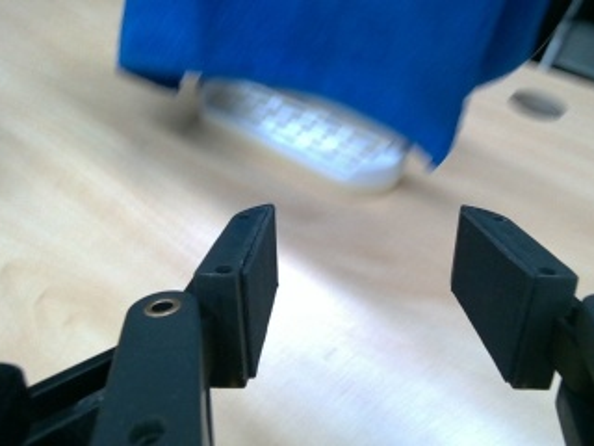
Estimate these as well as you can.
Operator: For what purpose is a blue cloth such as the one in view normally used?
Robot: A cloth of this kind is normally used for wiping or drying things.
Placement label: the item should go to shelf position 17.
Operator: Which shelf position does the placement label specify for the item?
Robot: The label specifies shelf position 17.
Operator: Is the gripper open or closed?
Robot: The gripper is open, with a clear gap between its two black jaws.
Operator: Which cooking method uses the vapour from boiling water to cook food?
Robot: Steaming.
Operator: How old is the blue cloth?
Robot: The age of the blue cloth cannot be determined from the photo.
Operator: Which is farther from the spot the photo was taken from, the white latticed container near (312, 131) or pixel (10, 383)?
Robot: The white latticed container near (312, 131)
